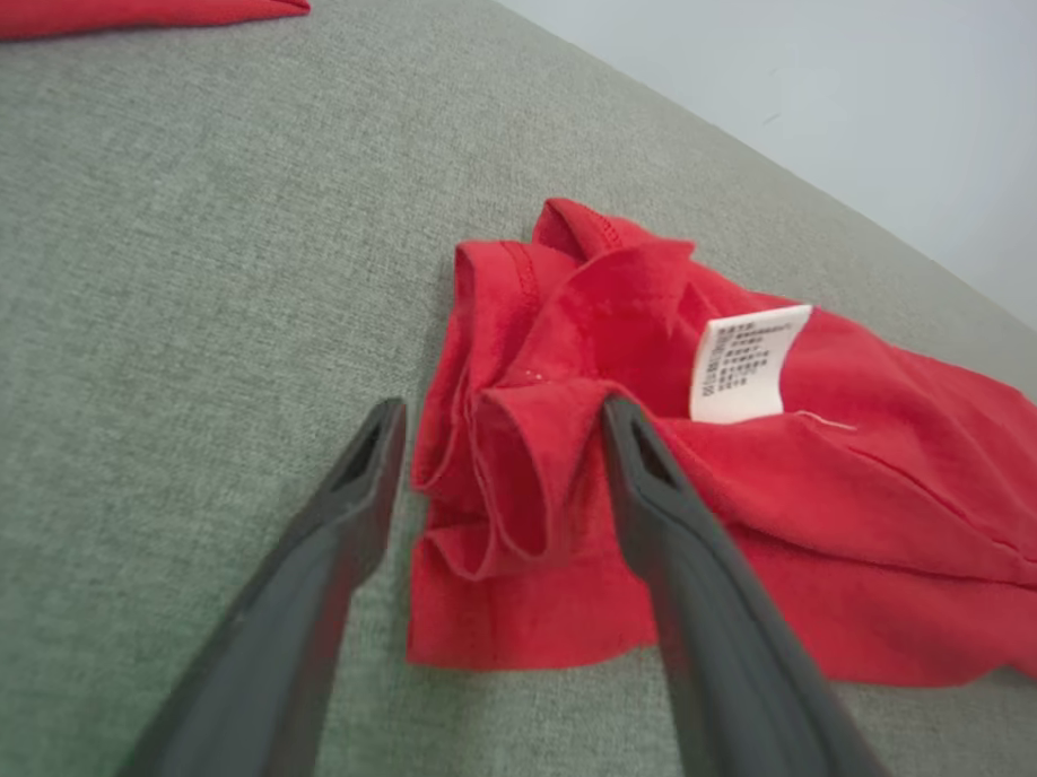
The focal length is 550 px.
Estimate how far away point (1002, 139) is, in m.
0.532
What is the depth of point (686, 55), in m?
0.496
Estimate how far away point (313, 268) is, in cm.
13.3
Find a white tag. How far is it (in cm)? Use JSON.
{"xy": [744, 345], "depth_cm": 12.3}
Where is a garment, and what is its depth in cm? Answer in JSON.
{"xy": [965, 542], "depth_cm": 15.4}
